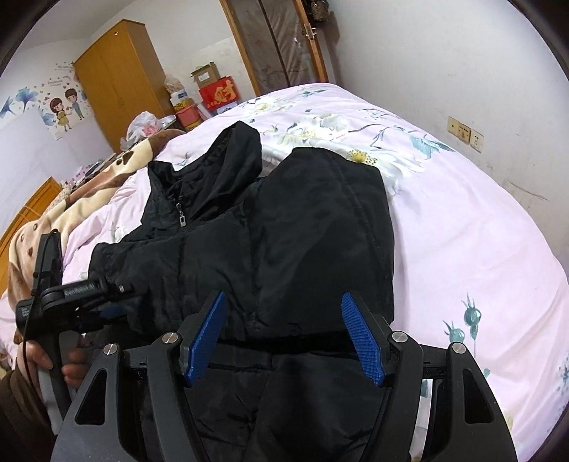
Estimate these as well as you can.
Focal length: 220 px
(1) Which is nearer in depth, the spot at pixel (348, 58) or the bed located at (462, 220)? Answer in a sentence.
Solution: For the spot at pixel (348, 58) versus the bed located at (462, 220), closer to the camera is the bed located at (462, 220).
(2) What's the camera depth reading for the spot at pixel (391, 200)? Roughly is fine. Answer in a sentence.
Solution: The spot at pixel (391, 200) is at a depth of 24 centimetres.
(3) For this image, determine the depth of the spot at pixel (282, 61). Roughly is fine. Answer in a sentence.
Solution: The spot at pixel (282, 61) appears at a camera distance of 212 centimetres.
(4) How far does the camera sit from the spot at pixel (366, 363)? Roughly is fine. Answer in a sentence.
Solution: From where the picture was taken, the spot at pixel (366, 363) is about 7 centimetres away.
